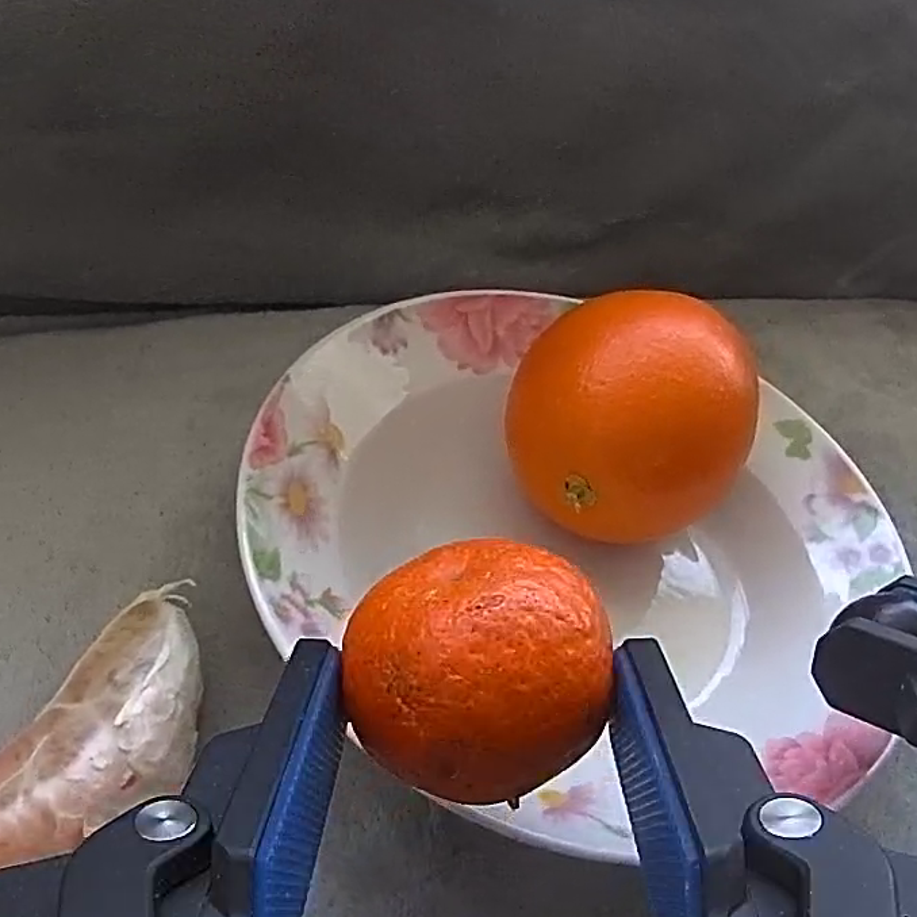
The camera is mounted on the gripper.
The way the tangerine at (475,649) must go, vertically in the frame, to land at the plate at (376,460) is up.
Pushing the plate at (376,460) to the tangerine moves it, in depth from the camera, closer
